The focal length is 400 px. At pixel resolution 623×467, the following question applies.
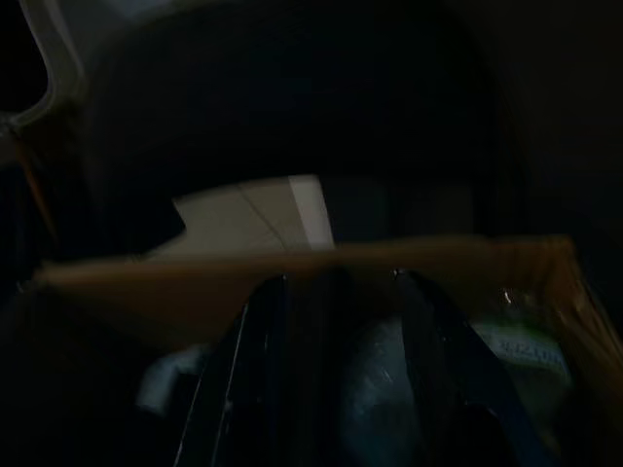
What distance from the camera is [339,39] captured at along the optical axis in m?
0.326

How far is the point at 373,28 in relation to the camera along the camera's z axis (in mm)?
322

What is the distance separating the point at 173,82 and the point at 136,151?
0.248ft

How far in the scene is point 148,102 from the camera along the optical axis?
35.9cm

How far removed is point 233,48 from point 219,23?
0.070 feet

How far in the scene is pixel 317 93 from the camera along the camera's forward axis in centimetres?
34.1

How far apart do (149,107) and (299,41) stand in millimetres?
147

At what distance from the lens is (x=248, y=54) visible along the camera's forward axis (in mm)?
337

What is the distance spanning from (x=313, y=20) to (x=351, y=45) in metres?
0.036

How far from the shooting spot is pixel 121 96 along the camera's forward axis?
0.362 m

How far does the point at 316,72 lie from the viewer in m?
0.336

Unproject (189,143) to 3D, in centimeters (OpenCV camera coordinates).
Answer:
(-11.2, -8.1, 36.8)

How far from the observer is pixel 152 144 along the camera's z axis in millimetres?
373

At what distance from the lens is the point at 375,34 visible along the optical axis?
12.71 inches

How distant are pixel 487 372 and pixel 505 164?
32.4cm

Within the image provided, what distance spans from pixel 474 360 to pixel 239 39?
1.085ft

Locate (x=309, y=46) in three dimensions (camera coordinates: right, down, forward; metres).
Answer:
(-0.002, -0.153, 0.330)

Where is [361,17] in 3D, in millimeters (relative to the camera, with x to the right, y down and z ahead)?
(41, -171, 320)
